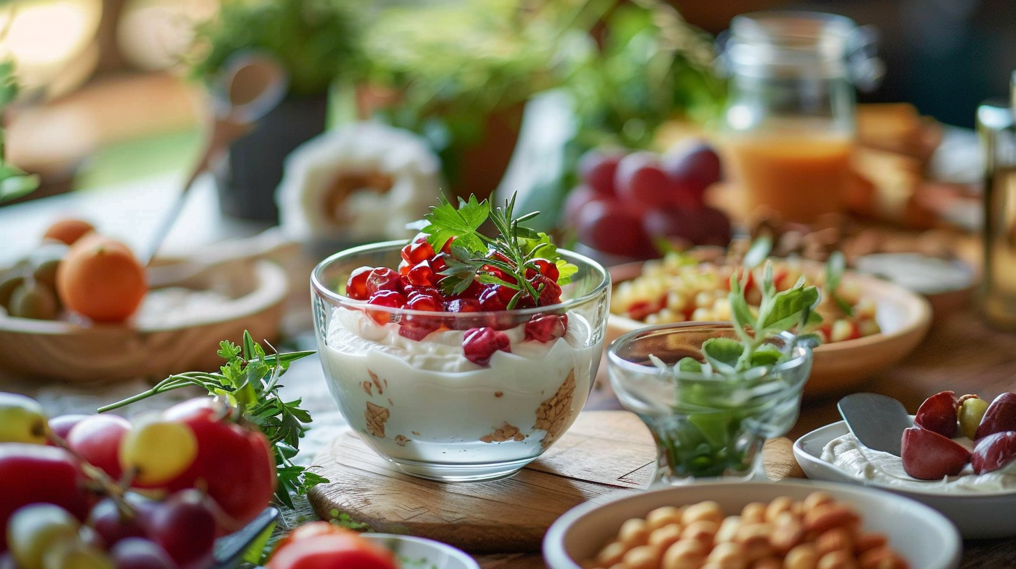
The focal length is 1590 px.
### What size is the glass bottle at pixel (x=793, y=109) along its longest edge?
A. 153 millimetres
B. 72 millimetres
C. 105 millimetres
A.

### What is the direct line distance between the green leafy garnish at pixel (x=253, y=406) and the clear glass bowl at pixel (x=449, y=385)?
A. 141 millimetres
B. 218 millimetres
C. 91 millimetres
C.

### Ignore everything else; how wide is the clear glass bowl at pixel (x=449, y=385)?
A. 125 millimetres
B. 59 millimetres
A.

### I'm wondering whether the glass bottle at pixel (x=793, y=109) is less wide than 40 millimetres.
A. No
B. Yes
A.

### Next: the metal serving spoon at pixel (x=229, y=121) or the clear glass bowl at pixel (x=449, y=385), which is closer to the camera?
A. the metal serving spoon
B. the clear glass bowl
B.

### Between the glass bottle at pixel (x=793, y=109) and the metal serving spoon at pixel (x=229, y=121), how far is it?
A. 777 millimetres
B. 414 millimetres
B.

